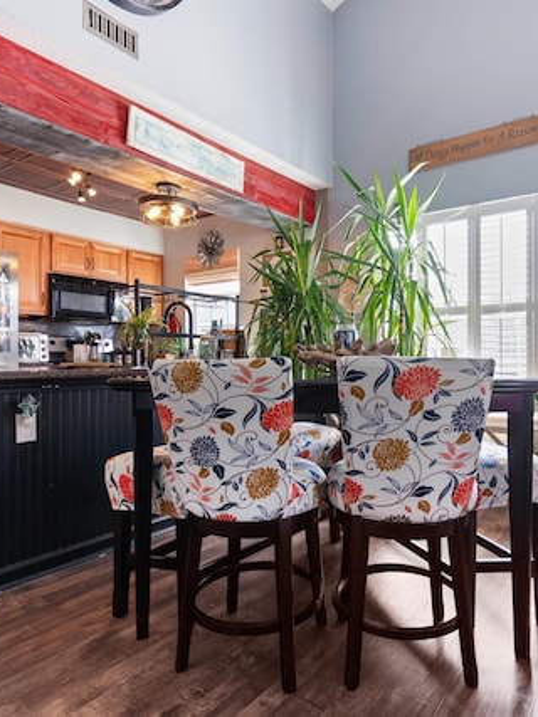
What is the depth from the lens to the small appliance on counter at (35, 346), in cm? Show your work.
Opposite edges: (33, 332), (33, 365)
Physical span parallel to the image plane ≈ 31.6 cm
Span in the image = 365 − 332 = 33 px
Focal length ≈ 490 px
Depth = focal length × physical span / span in the image = 490 × 31.6 / 33 = 469.2 cm
